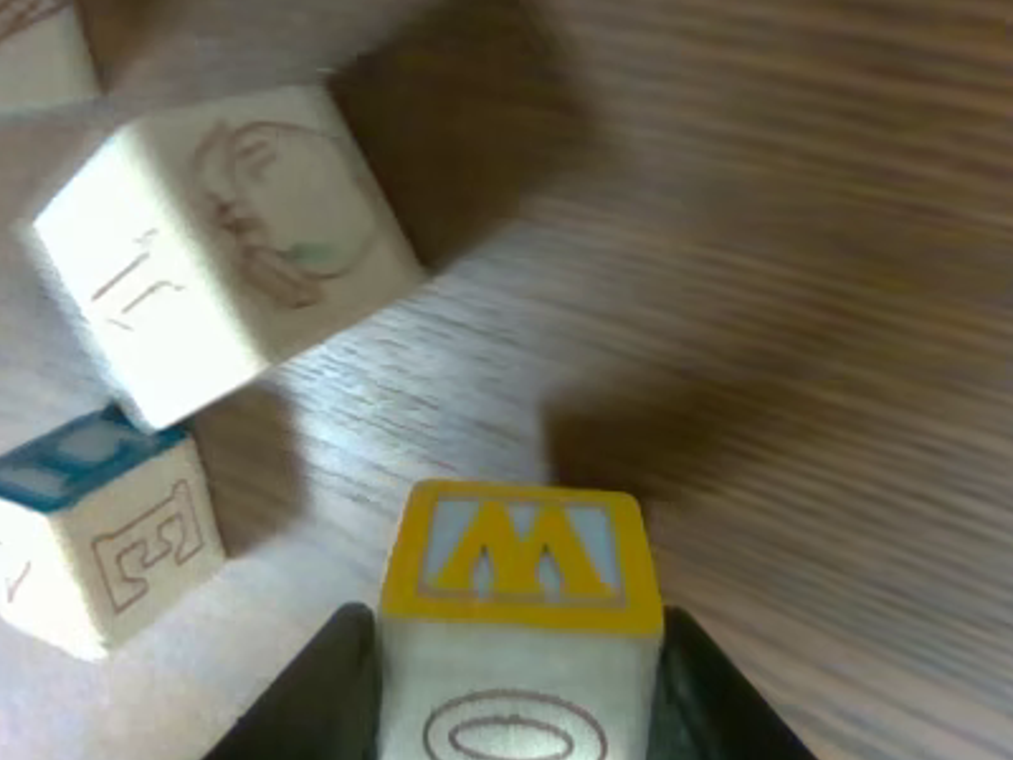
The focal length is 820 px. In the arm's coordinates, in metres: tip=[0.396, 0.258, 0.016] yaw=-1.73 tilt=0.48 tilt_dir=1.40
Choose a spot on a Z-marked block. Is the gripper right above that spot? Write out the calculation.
Z-marked block: pixel (82, 513)
Where the gripper would land: (510, 648)
Gap right in the image ≈ -0.081 m
Gap up in the image ≈ -0.010 m (measured parallel to the ground, though from here the point appears above the landing spot)
Image right, in the arm's axes = (cos(yaw), sin(yaw)) = (cos(-1.73), sin(-1.73)) = (-0.159, -0.987)
Image up, in the arm's axes = (-sin(yaw), cos(yaw)) = (0.987, -0.159)
Move = gap right × image right + gap up × image up = -0.081 × (-0.159, -0.987) + (-0.010) × (0.987, -0.159) = (0.003, 0.082) m
Target = tip + move = (0.396, 0.258) + (0.003, 0.082) = (0.399, 0.340) m
Length of the move = √(0.003² + 0.082²) = 0.082 m
Lined up (within 0.02 m)? 0.082 ≥ 0.02, so no
